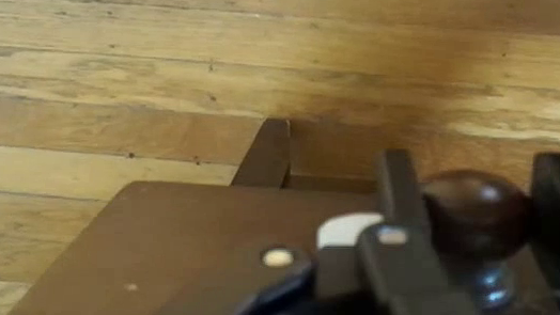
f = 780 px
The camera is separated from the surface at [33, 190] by 86 centimetres.
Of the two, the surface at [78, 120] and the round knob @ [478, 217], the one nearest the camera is the round knob @ [478, 217].
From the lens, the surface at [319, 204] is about 21 centimetres away.
